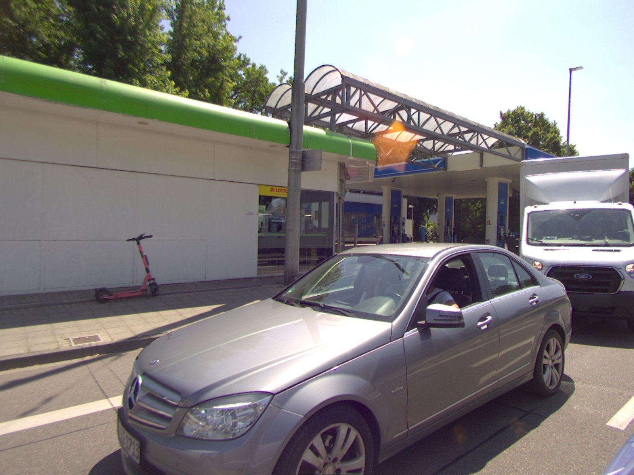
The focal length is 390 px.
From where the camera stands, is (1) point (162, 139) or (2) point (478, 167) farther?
(2) point (478, 167)

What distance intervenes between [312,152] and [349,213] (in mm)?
26439

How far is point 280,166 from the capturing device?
10832 millimetres

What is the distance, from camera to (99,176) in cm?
823

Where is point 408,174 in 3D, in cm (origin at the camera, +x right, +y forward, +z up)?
(581, 2448, 380)

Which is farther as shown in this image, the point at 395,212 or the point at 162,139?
the point at 395,212

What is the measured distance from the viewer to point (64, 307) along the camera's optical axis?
691 centimetres

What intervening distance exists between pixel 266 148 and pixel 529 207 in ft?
21.2

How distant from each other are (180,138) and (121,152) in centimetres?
127

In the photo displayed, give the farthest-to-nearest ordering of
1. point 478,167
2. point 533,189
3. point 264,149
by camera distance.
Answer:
point 478,167, point 264,149, point 533,189

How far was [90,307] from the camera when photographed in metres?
6.99

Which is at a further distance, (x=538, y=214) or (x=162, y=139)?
(x=162, y=139)

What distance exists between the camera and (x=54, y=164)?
306 inches

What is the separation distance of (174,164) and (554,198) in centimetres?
842

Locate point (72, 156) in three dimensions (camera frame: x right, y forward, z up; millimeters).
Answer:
(-4762, 7902, 1517)

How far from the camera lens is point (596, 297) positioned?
575 cm

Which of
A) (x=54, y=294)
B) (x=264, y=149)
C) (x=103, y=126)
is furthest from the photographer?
(x=264, y=149)

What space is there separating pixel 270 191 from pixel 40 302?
559 centimetres

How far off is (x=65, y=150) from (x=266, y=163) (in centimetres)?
447

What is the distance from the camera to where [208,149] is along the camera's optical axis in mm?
9594

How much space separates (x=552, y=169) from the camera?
350 inches

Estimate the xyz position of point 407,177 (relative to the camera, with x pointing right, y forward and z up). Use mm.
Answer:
(6084, 25871, 3852)

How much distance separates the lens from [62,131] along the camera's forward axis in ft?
25.5
